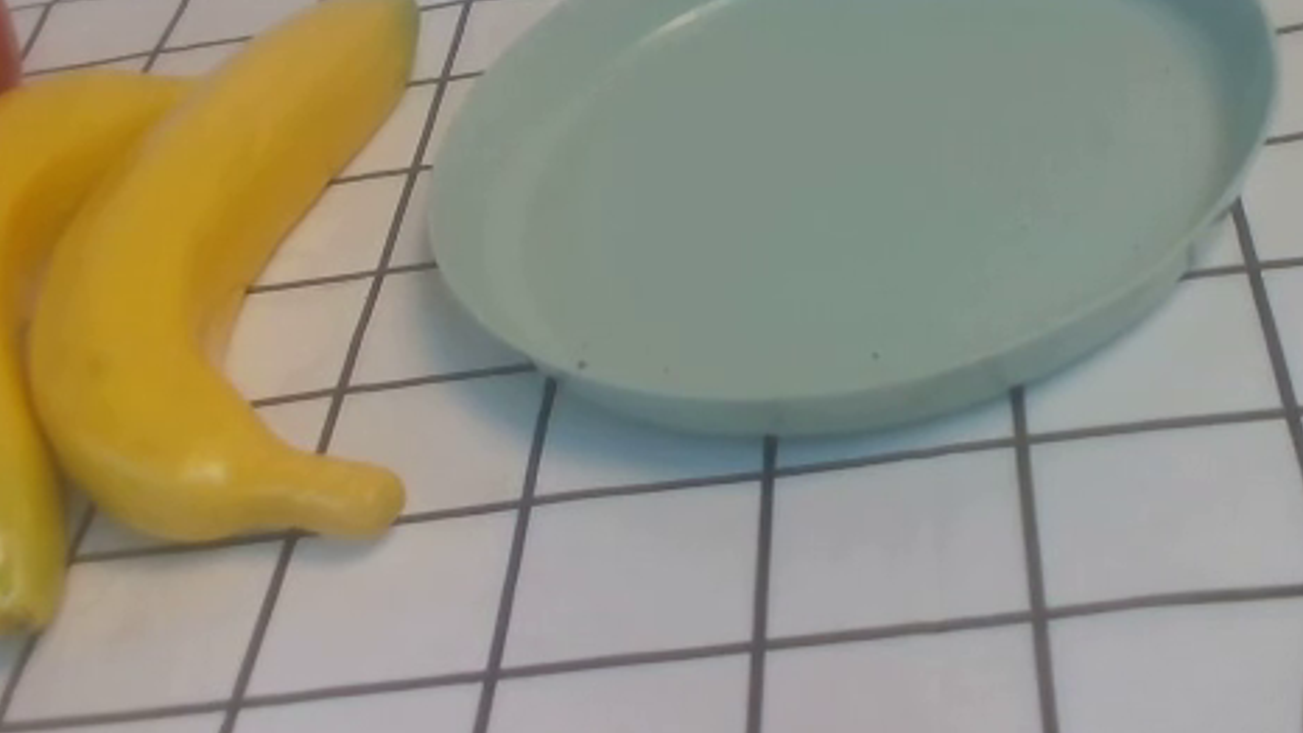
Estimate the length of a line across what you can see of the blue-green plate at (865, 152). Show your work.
Actual size ≈ 19.5 cm
Edges: (439, 264), (1274, 55)
Size in the image = sqrt((1274 - 439)^2 + (264 - 55)^2) = 861 px
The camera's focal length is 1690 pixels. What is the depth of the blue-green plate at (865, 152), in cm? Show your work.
Distance = focal length * actual size / size in the image = 1690 * 19.5 / 861 = 38.3 cm
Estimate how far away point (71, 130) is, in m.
0.428
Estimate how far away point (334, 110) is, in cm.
44.1
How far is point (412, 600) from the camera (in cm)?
33.5
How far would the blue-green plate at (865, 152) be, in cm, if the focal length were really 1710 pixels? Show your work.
Distance = focal length * actual size / size in the image = 1710 * 19.5 / 861 = 38.7 cm
